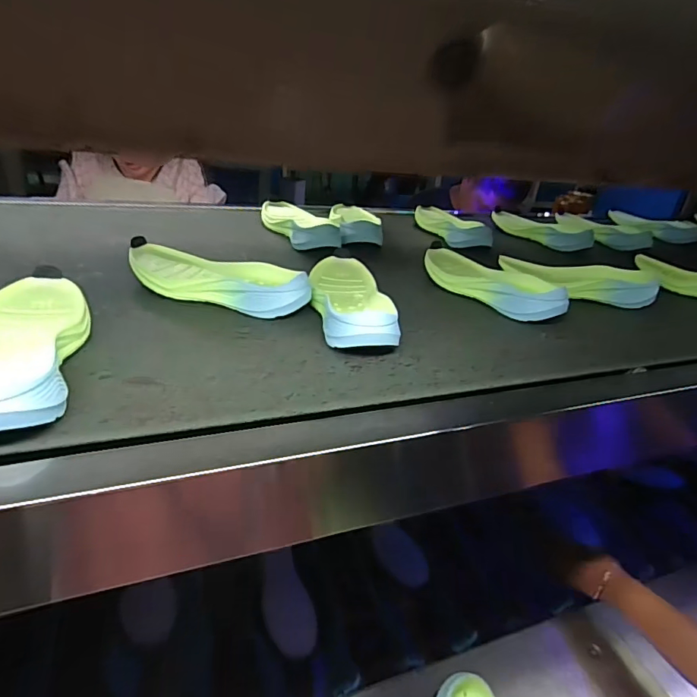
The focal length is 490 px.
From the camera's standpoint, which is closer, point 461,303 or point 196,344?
point 196,344

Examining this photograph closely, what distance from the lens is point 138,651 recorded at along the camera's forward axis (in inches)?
25.35

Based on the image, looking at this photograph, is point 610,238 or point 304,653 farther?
point 610,238

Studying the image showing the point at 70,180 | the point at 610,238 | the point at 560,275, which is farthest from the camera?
the point at 70,180

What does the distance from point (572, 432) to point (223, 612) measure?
2.260 ft

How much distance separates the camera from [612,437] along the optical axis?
0.92 meters

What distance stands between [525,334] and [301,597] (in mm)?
502

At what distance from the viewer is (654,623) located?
63.6 centimetres

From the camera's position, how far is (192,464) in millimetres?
350

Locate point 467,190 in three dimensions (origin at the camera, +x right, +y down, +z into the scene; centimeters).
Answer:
(39.1, -51.8, 160.1)

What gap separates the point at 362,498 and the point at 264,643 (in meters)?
0.25

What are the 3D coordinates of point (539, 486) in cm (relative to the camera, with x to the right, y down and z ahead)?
(32.2, 23.3, 80.1)

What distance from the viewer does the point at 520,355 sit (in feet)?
1.82

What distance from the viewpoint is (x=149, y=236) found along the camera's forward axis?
2.541 feet

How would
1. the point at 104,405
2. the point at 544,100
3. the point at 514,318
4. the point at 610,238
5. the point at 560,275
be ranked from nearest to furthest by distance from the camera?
the point at 544,100 → the point at 104,405 → the point at 514,318 → the point at 560,275 → the point at 610,238

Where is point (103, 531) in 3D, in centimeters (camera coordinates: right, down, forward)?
(-34.2, 25.7, 68.3)

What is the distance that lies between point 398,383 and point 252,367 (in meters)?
0.14

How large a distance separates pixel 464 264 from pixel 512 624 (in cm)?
58.2

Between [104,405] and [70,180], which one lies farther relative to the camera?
[70,180]

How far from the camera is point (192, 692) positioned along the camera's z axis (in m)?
0.65

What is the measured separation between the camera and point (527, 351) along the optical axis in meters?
0.57

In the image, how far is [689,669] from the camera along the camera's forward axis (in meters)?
0.60

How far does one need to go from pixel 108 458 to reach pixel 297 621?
0.49 m
